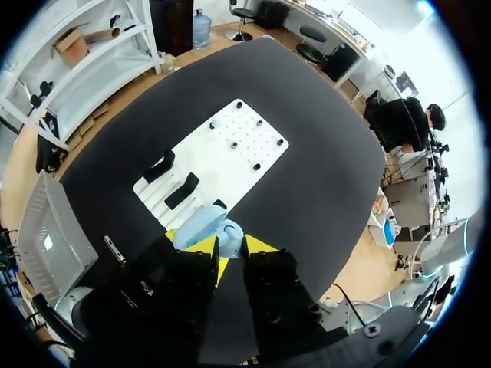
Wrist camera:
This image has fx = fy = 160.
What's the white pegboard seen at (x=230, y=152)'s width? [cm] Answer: 15.7 centimeters
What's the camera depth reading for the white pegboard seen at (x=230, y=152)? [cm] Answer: 30.9 centimeters
